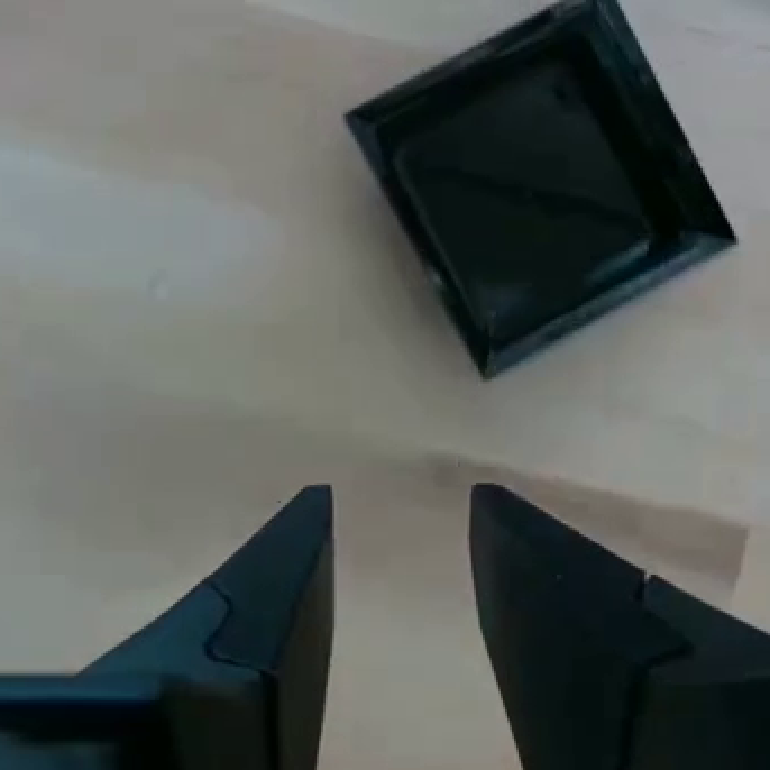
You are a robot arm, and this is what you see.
State the distance between the gripper fingertips and the square black mini plate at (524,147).
Options: 16 centimetres | 26 centimetres | 10 centimetres | 42 centimetres
=> 10 centimetres
